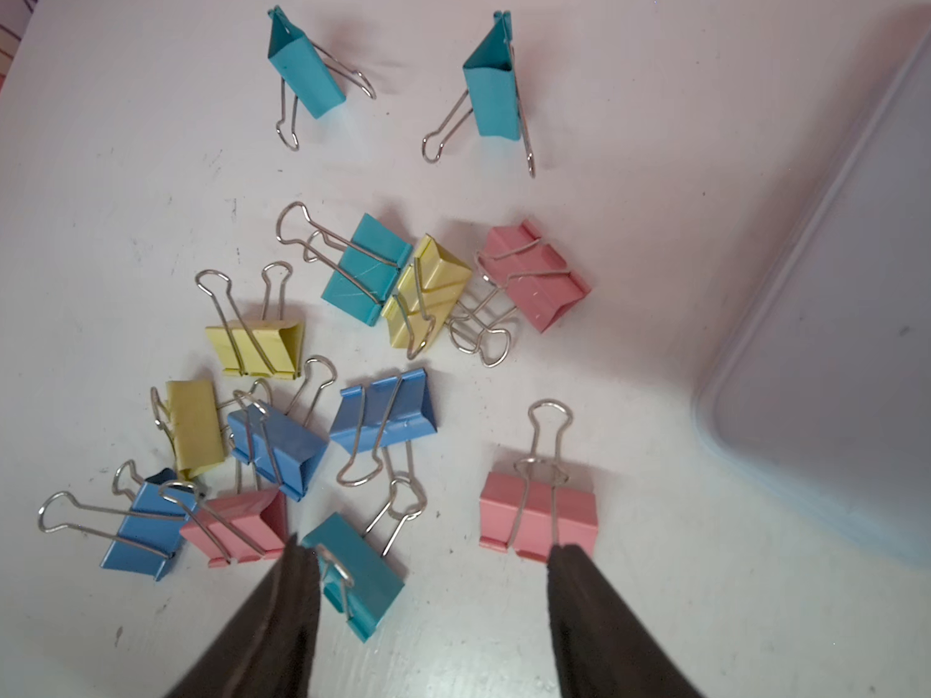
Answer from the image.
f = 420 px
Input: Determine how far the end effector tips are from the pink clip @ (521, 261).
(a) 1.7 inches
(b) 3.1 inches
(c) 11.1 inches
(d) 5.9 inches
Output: (d) 5.9 inches
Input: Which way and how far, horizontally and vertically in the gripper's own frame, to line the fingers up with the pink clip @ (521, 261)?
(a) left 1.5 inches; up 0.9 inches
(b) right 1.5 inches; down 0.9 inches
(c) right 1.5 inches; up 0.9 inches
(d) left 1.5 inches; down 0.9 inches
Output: (c) right 1.5 inches; up 0.9 inches
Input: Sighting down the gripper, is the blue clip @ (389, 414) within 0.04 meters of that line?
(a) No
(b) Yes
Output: (a) No
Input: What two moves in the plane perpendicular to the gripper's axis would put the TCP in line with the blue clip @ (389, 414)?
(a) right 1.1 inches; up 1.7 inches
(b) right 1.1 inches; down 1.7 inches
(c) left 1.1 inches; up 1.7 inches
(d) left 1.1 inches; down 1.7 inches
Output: (d) left 1.1 inches; down 1.7 inches
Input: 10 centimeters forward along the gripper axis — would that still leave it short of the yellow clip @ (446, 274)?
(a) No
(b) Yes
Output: (b) Yes
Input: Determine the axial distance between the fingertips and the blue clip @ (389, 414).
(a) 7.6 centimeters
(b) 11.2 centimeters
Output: (b) 11.2 centimeters
